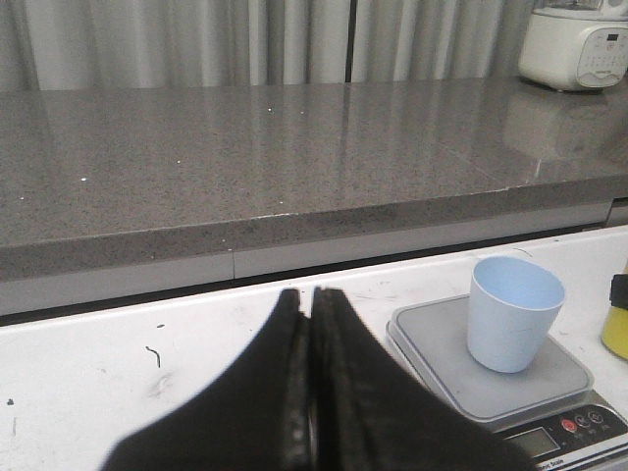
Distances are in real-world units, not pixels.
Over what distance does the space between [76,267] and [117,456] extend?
1.694 feet

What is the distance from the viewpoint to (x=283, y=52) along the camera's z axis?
3.769 feet

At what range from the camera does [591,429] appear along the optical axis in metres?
0.403

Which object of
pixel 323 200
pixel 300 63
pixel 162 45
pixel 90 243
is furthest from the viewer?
pixel 300 63

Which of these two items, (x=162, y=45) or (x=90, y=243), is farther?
(x=162, y=45)

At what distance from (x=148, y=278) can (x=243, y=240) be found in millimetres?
116

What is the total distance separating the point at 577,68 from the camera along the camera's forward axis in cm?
111.3

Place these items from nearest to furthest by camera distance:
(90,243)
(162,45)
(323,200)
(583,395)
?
(583,395) → (90,243) → (323,200) → (162,45)

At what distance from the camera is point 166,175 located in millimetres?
654

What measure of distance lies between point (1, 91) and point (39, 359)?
0.757 metres

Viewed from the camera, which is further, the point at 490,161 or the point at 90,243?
the point at 490,161

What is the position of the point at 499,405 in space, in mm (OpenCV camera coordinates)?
(153, 159, 402)

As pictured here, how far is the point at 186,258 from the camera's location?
22.01 inches

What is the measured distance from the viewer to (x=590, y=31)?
1.074 meters

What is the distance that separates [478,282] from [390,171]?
296mm

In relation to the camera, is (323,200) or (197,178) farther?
(197,178)

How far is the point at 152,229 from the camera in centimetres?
52.6

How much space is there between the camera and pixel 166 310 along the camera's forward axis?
1.817 ft

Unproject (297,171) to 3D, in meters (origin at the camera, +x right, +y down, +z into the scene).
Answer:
(-0.024, -0.060, 0.684)

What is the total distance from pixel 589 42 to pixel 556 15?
109 millimetres

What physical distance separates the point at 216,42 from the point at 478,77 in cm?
70.7

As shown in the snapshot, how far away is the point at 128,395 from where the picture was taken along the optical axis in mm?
444

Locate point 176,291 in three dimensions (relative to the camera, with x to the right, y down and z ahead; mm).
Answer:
(-166, 94, 578)
